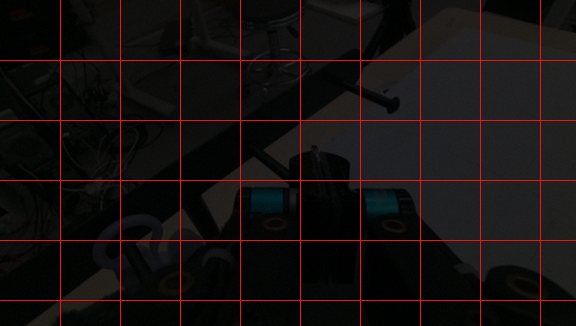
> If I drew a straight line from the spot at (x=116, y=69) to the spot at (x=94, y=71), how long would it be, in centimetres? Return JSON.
{"estimate_cm": 60.2}
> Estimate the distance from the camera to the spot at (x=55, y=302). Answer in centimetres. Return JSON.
{"estimate_cm": 11.5}
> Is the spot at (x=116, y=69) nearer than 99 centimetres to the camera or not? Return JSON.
{"estimate": false}
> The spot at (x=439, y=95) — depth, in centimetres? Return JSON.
{"estimate_cm": 43.6}
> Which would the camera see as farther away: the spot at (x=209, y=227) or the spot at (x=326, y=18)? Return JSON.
{"estimate": "spot at (x=326, y=18)"}
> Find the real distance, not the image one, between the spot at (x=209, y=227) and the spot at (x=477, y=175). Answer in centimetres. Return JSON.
{"estimate_cm": 31.6}
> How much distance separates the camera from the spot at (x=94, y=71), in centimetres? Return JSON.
{"estimate_cm": 190.8}
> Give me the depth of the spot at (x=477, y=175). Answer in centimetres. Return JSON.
{"estimate_cm": 33.8}
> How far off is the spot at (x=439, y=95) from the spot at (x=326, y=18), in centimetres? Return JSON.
{"estimate_cm": 190.3}
